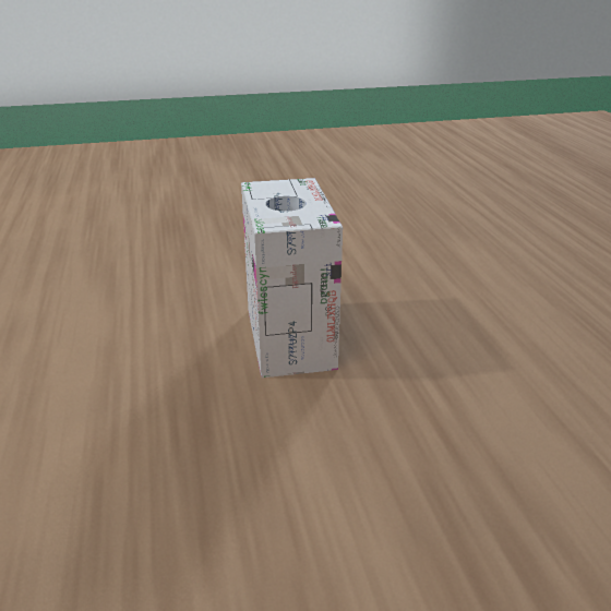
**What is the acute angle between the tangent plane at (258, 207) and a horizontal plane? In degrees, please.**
0

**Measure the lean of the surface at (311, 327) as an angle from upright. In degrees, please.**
0

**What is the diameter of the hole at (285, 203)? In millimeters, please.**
20

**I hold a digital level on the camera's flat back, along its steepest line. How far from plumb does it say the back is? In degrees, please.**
31

